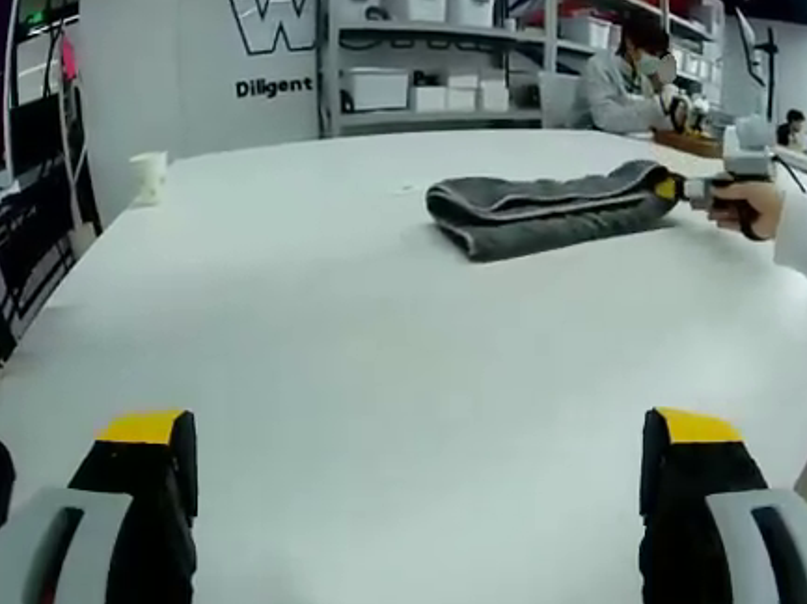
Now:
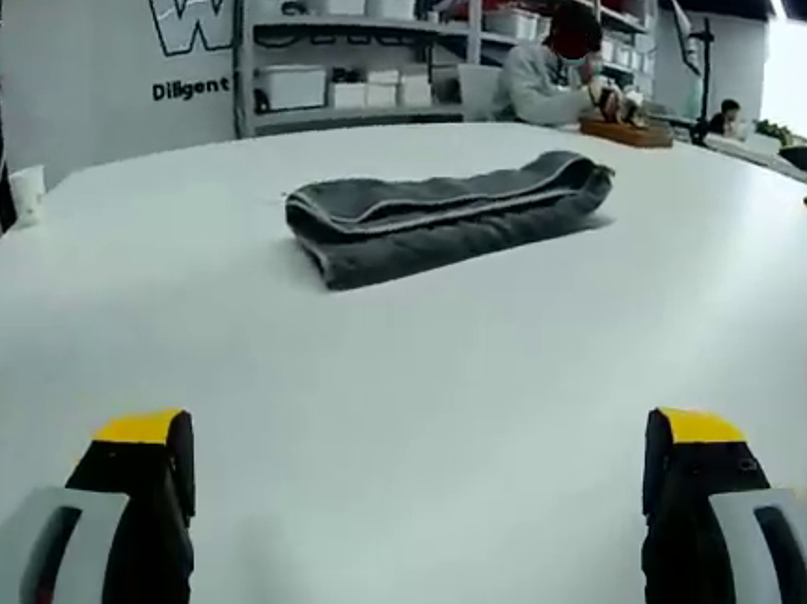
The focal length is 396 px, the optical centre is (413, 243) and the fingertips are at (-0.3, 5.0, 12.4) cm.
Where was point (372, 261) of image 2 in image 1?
[504, 242]
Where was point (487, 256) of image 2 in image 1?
[588, 244]
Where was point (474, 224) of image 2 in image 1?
[577, 218]
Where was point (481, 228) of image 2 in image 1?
[582, 221]
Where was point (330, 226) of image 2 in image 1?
[472, 213]
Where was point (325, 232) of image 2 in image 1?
[467, 217]
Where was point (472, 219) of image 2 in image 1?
[575, 213]
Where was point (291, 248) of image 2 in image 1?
[431, 231]
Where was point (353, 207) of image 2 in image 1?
[485, 199]
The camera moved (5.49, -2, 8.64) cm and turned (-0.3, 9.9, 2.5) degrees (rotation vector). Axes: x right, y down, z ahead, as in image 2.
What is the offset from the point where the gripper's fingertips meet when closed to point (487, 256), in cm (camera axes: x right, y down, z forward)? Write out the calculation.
In image 1: (588, 244)
Lens distortion: too large to triangulate
Estimated depth ~ 35.9 cm
Right of the camera = (x - centre x) * depth / focal length = (487 - 413) * 35.9 / 396 = 6.7 cm
Down from the camera = (y - centre y) * depth / focal length = (256 - 243) * 35.9 / 396 = 1.2 cm
Offset = (right, down, depth) - fingertips = (6.7, 1.2, 35.9) - (-0.3, 5.0, 12.4) = (7.0, -3.8, 23.5) cm
If I closed now, would that point be between the fingertips? no
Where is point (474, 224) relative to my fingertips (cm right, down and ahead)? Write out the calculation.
In image 1: (577, 218)
Lens distortion: too large to triangulate
Estimated depth ~ 36.2 cm
Right of the camera = (x - centre x) * depth / focal length = (474 - 413) * 36.2 / 396 = 5.6 cm
Down from the camera = (y - centre y) * depth / focal length = (224 - 243) * 36.2 / 396 = -1.7 cm
Offset = (right, down, depth) - fingertips = (5.6, -1.7, 36.2) - (-0.3, 5.0, 12.4) = (5.9, -6.7, 23.8) cm
If I closed now, would that point be between the fingertips? no
